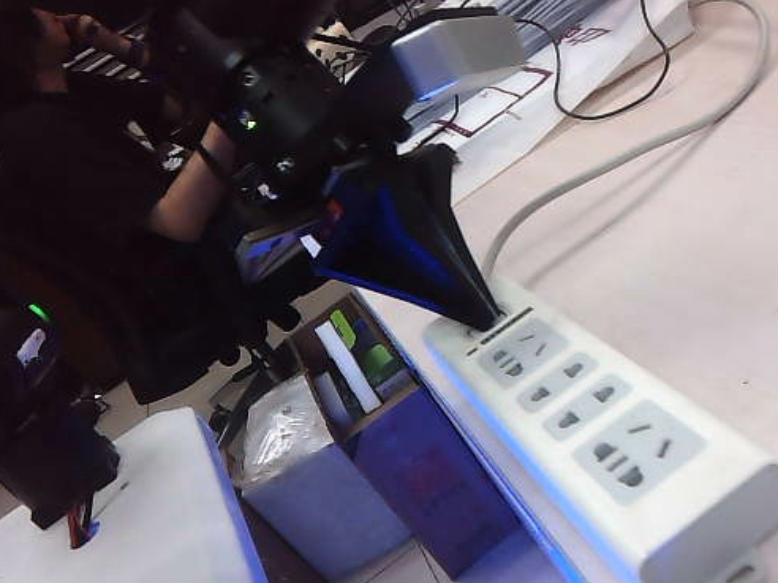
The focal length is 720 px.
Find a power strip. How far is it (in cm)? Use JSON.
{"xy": [674, 498], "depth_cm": 21.3}
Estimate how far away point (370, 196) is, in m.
0.317
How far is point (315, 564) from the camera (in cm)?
119.1
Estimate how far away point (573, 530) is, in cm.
25.9
